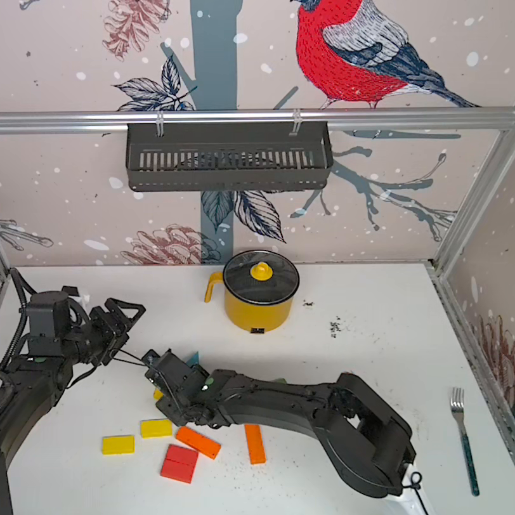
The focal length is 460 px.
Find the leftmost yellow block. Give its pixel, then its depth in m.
(118, 444), 0.920 m
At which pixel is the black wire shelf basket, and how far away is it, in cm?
(196, 156), 107.5 cm
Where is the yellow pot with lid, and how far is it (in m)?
(259, 289), 1.044 m
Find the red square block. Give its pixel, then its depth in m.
(179, 463), 0.907 m
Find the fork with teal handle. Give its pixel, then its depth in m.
(457, 394), 0.962 m
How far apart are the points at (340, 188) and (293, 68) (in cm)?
29.9
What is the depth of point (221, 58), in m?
0.89
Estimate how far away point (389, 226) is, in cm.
118.4
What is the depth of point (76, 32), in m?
0.86
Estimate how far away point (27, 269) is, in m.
1.26
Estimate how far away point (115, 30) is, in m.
0.85
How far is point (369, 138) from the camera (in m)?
1.02
